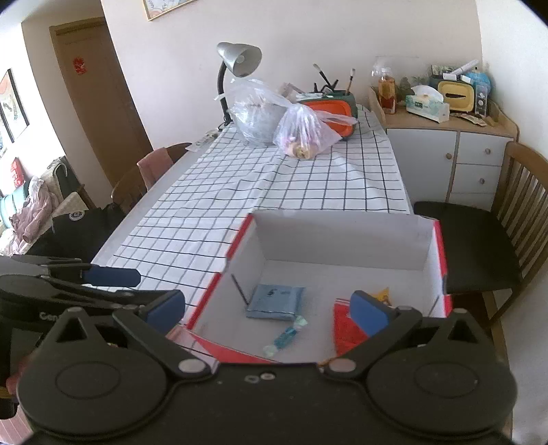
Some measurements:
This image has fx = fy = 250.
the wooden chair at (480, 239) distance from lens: 70.9 cm
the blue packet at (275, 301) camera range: 36.5 cm
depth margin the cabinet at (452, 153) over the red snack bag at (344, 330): 44.3 cm
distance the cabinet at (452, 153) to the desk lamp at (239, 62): 84.4 cm
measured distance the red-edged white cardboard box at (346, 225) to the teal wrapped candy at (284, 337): 17.8 cm
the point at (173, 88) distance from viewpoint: 112.6 cm
